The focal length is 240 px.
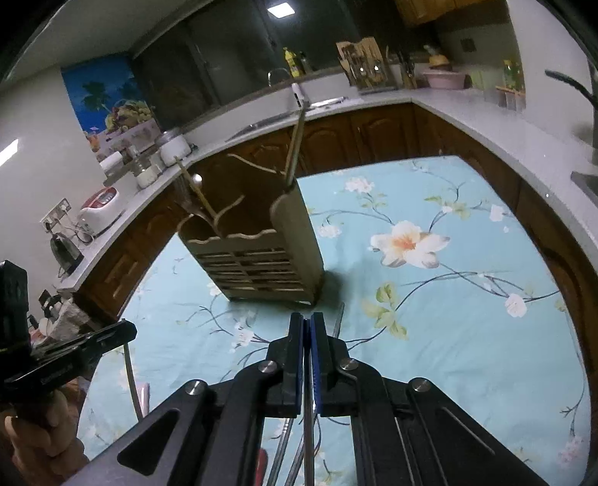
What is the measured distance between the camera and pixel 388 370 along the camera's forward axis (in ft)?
0.624

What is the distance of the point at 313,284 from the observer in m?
0.283

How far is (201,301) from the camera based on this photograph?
359 mm

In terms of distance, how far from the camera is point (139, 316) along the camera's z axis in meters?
0.388

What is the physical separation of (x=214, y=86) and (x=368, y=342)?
2.279m

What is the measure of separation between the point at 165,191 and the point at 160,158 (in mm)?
758

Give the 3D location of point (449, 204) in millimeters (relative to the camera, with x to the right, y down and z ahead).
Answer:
(251, -68, 335)

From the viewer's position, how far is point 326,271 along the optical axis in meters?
0.319

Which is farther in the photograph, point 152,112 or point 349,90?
point 152,112

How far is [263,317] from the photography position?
294mm

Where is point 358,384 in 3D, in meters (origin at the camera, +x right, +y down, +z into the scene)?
(0.019, 0.045, 0.064)

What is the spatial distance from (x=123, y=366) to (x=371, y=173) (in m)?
0.639

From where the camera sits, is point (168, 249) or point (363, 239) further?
point (168, 249)

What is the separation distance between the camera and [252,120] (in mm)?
1738

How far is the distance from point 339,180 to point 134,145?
1939 mm

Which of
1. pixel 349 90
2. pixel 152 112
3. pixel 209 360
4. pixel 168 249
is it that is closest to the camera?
pixel 209 360

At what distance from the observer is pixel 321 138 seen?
1.244 m

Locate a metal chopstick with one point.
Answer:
[308, 436]
